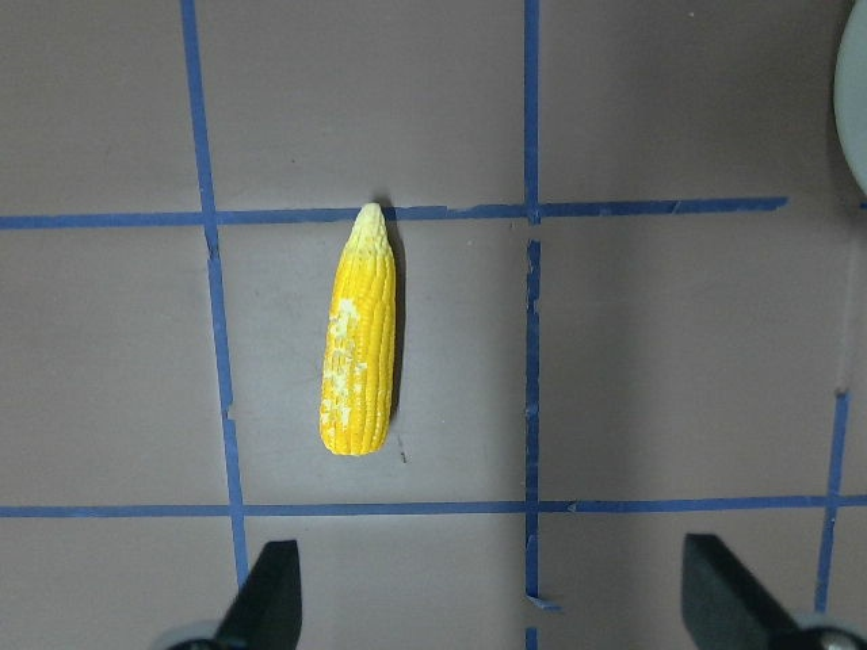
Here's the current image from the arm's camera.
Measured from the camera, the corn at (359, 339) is 15.4 in away.
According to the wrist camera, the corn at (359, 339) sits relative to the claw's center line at 1.0 in up.
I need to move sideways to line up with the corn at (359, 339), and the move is 2.4 in left.
